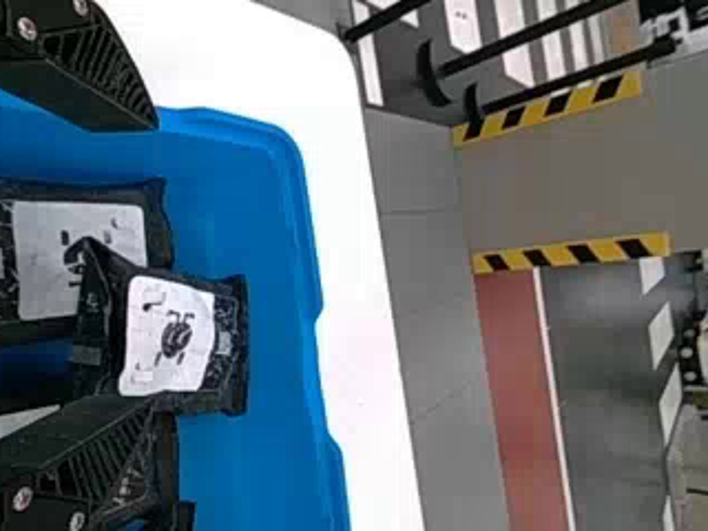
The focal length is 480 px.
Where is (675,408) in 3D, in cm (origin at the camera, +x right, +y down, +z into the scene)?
(445.4, 198.3, 682.2)

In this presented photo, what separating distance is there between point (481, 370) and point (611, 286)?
3.04m

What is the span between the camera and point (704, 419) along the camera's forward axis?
25.453 ft

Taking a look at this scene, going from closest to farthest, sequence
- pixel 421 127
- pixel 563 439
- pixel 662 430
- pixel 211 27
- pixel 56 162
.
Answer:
pixel 56 162
pixel 211 27
pixel 421 127
pixel 563 439
pixel 662 430

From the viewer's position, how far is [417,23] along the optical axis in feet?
7.35

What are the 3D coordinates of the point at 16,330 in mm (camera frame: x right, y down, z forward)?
(-154, 30, 210)

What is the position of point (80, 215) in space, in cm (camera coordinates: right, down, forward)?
(-13.8, -2.5, 23.4)

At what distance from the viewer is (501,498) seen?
2.32m

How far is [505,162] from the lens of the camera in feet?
7.23

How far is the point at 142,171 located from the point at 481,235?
2154 mm

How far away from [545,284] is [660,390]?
4130 millimetres

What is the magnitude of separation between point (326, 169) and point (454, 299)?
1828 millimetres

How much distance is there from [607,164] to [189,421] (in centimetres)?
204.6

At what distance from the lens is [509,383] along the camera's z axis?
2642 millimetres

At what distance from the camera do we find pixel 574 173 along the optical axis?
2.03 meters

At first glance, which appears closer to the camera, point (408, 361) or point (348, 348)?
point (348, 348)

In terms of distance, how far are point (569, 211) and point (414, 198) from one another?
0.65 meters

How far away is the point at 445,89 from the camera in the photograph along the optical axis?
2.29 metres

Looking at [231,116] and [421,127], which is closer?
[231,116]

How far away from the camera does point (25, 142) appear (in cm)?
21.0

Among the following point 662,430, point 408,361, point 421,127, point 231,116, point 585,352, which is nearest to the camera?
point 231,116

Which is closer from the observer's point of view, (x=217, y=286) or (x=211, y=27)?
(x=217, y=286)

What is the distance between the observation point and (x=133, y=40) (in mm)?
309
